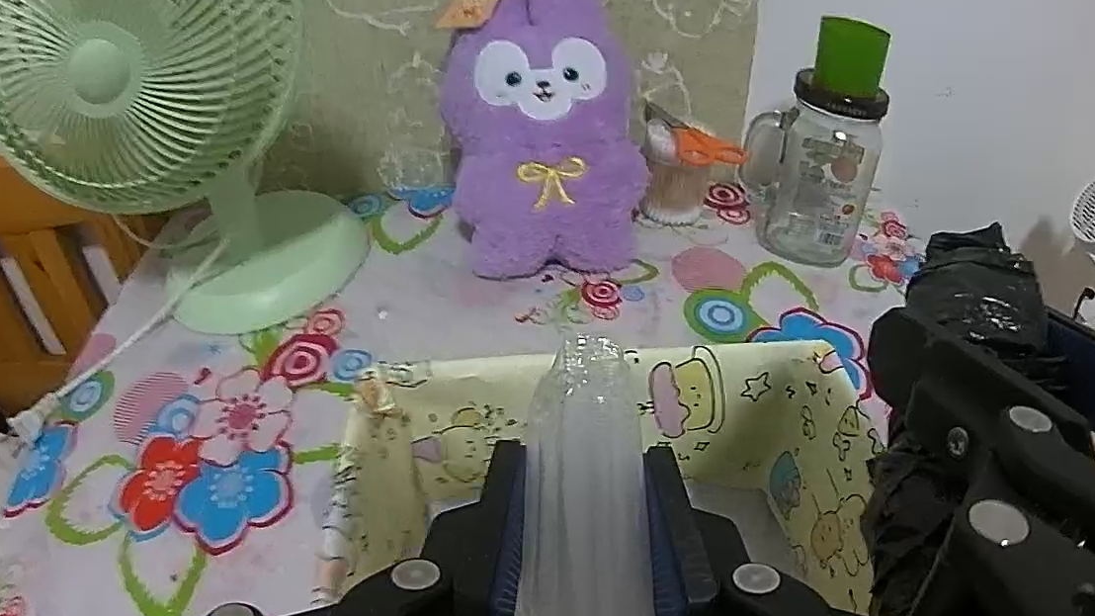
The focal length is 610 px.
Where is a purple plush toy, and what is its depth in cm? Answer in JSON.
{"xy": [541, 127], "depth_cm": 39.4}
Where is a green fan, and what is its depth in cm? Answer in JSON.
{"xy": [141, 57], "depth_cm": 22.2}
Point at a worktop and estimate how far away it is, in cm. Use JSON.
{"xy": [468, 306], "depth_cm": 41.3}
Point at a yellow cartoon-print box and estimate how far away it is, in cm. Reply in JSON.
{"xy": [776, 402], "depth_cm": 25.7}
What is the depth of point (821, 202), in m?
0.419
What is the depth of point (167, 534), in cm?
25.8
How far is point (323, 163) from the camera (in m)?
0.510
